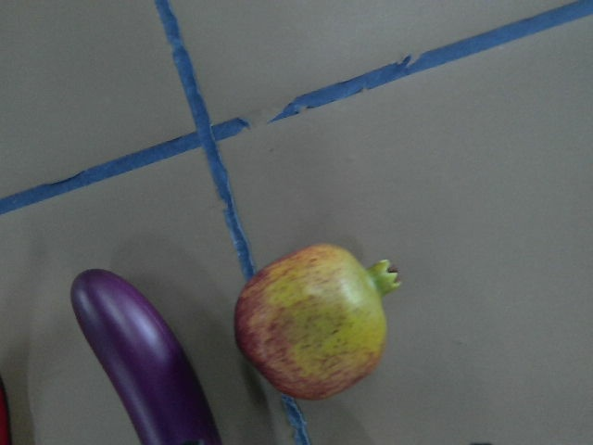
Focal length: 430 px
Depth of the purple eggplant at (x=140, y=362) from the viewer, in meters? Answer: 0.239 meters from the camera.
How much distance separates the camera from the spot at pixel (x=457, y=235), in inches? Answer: Approximately 10.1 inches.
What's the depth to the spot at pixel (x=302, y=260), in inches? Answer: Depth: 8.1 inches.
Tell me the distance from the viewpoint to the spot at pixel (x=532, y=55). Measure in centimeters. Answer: The depth is 25.2 centimeters.
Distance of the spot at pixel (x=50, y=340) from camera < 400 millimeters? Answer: yes
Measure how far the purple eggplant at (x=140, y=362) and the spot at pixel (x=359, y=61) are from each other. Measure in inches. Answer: The distance is about 8.6 inches.
